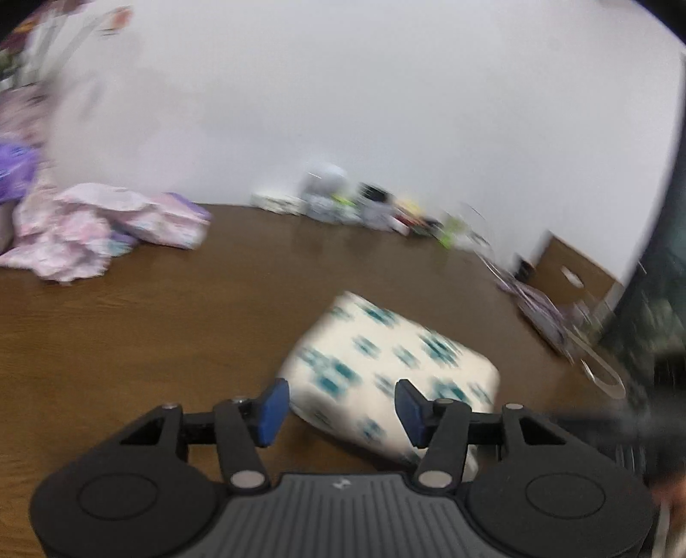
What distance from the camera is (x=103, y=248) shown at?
0.295 meters

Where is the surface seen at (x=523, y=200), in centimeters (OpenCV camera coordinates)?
(85.0, -52.0, 126.2)

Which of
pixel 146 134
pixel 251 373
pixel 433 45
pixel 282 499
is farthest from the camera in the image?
pixel 433 45

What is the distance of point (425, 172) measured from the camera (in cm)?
89.2

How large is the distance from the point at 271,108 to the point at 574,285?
126.8 cm

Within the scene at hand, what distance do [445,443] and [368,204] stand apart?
76.6 centimetres

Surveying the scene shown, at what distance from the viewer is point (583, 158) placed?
3.347 ft

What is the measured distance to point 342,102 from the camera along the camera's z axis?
25.12 inches

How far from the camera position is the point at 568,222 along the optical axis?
3.878ft

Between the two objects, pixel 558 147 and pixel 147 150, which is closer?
pixel 147 150

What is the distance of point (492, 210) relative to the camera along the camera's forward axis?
117.5cm

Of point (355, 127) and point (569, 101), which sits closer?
point (355, 127)

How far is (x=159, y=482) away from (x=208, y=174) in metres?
0.674

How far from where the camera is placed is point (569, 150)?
1013 millimetres

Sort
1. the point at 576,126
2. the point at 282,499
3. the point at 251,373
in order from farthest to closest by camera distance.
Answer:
the point at 576,126 > the point at 251,373 > the point at 282,499

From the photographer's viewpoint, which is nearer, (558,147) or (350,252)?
(350,252)

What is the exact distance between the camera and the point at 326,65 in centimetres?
55.8

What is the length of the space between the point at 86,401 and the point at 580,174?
170.8 centimetres

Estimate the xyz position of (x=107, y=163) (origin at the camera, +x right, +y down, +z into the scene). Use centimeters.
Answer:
(-46.3, -29.0, 44.8)

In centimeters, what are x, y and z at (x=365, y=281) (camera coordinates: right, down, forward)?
(3.6, -4.7, 50.4)

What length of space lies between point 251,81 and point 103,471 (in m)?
0.697

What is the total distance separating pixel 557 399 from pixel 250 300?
450 mm

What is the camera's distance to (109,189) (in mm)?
318
